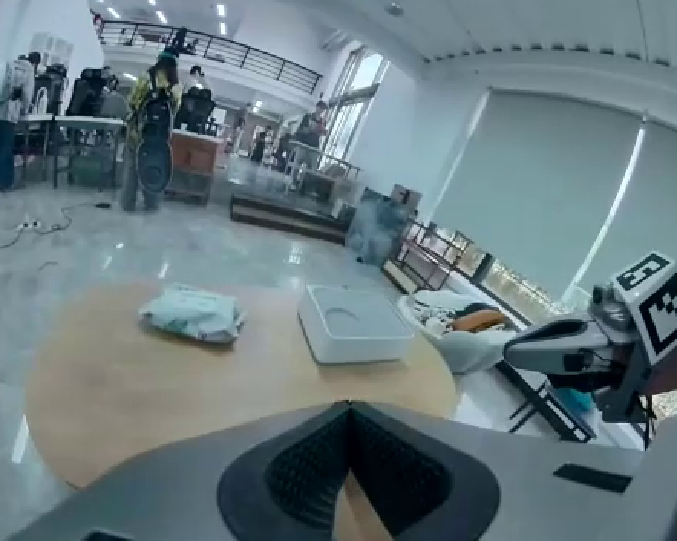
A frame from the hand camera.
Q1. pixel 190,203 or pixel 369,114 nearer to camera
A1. pixel 190,203

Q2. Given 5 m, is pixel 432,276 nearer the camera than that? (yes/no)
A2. yes

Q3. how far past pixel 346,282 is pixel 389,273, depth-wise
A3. about 0.50 m

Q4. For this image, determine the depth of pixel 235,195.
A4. about 2.72 m

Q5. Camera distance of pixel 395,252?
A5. about 2.79 m

